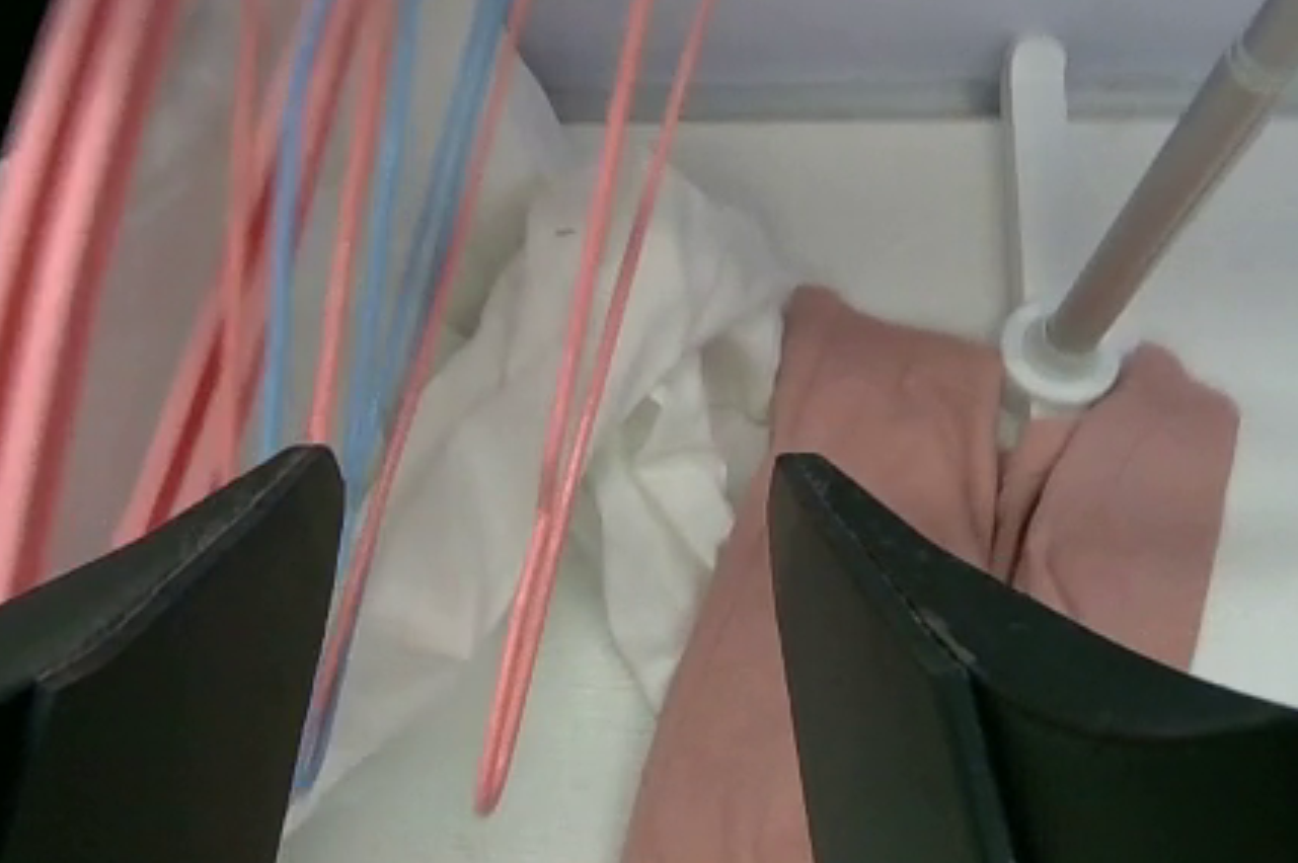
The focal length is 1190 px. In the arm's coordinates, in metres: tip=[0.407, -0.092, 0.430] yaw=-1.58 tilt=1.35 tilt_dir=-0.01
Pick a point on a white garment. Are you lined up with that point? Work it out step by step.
White garment: pixel (682, 417)
Going straight down, the gripper lands at: (595, 798)
Error right in the image ≈ 0.038 m
Error up in the image ≈ 0.148 m
Image right, in the arm's axes = (cos(yaw), sin(yaw)) = (cos(-1.58), sin(-1.58)) = (-0.009, -1.000)
Image up, in the arm's axes = (-sin(yaw), cos(yaw)) = (1.000, -0.009)
Move = error right × image right + error up × image up = 0.038 × (-0.009, -1.000) + 0.148 × (1.000, -0.009) = (0.148, -0.039) m
Goal = tip + move = (0.407, -0.092) + (0.148, -0.039) = (0.555, -0.131) m
Distance to move = √(0.148² + (-0.039)²) = 0.153 m
Lined up (within 0.02 m)? 0.153 ≥ 0.02, so no
